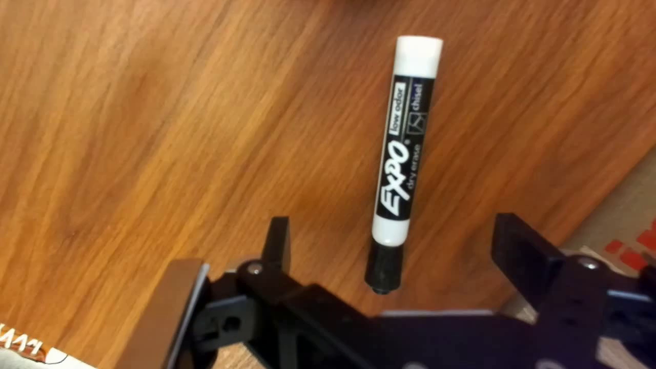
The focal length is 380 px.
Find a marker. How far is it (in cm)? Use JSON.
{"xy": [417, 49], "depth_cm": 15.2}
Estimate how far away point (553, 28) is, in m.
0.157
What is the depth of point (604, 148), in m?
0.172
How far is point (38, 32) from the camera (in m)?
0.163
